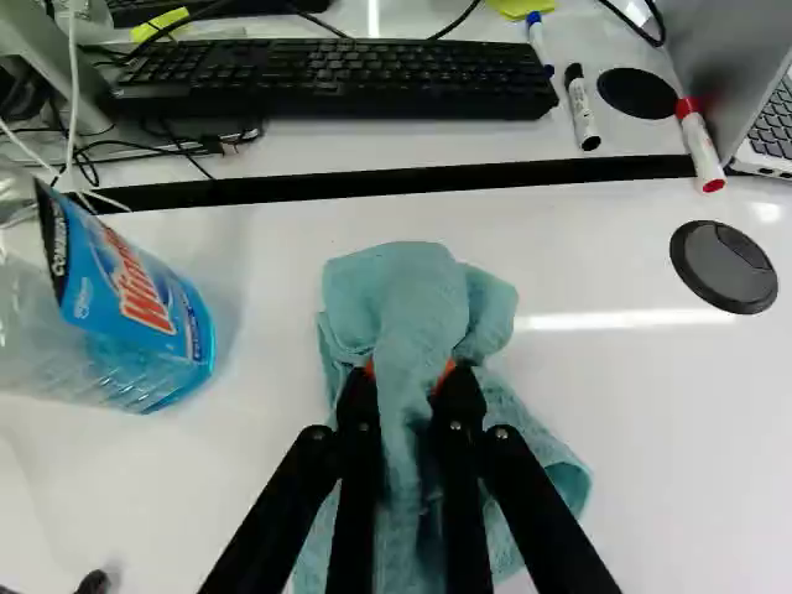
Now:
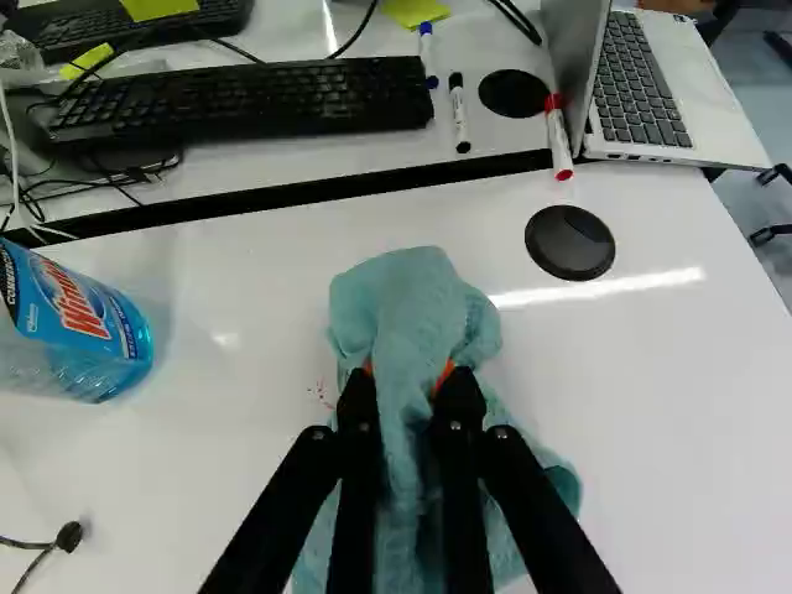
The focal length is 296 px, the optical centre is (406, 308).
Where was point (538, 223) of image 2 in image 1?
[688, 239]
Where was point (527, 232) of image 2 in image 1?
[674, 247]
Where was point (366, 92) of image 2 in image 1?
[479, 73]
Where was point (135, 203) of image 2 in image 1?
[206, 176]
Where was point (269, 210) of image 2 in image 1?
[359, 198]
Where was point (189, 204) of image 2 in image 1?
[268, 183]
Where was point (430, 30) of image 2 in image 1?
[539, 20]
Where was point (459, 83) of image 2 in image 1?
[580, 75]
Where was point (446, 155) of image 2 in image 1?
[569, 151]
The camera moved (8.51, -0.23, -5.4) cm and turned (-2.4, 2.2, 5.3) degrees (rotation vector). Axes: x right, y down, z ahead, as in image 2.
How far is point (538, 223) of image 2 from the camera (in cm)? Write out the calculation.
Match in image 1: (688, 239)
Lens distortion: small
Without the rotation = (688, 239) rotated by (2.4, -2.2, -5.3) degrees = (662, 204)
Parallax in x = 662 - 538 = 124 px
Pixels from centre = 662 - 406 = 256 px
Depth = (focal length × move right - pixels from centre × move ahead) / parallax = (296 × 8.51 - 256 × (-5.4)) / 124 = (2518.96 - (-1382.4)) / 124 = 3901.36 / 124 = 31.5 cm
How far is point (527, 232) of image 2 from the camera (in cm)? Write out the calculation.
Match in image 1: (674, 247)
Lens distortion: small
Without the rotation = (674, 247) rotated by (2.4, -2.2, -5.3) degrees = (650, 213)
Parallax in x = 650 - 527 = 123 px
Pixels from centre = 650 - 406 = 244 px
Depth = (focal length × move right - pixels from centre × move ahead) / parallax = (296 × 8.51 - 244 × (-5.4)) / 123 = (2518.96 - (-1317.6)) / 123 = 3836.56 / 123 = 31.2 cm
